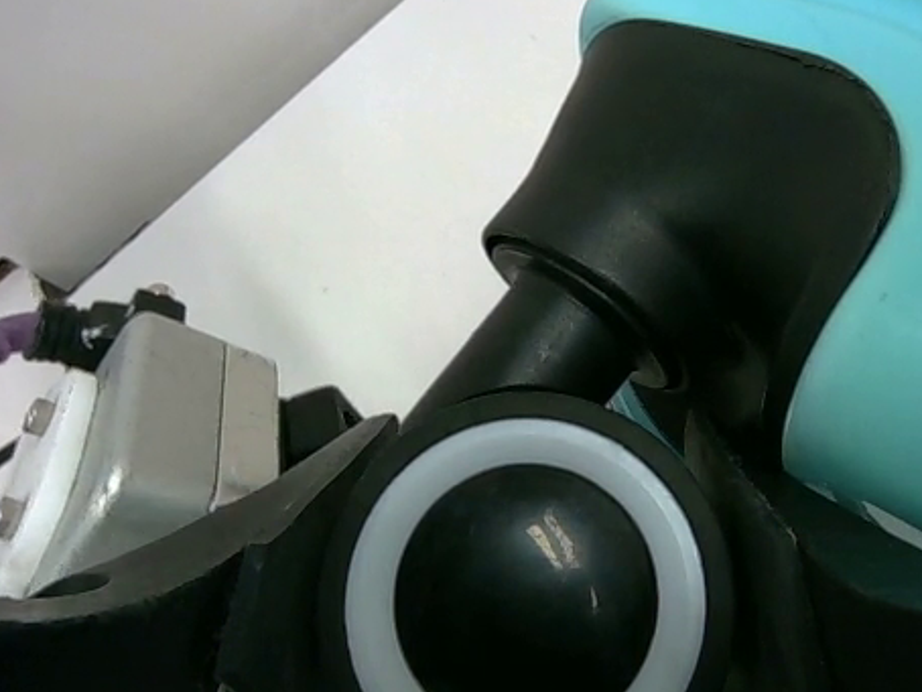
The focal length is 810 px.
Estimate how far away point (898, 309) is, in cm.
9.8
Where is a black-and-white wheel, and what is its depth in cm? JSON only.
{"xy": [529, 595], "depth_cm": 9.3}
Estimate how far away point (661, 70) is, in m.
0.128
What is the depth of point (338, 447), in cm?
12.7
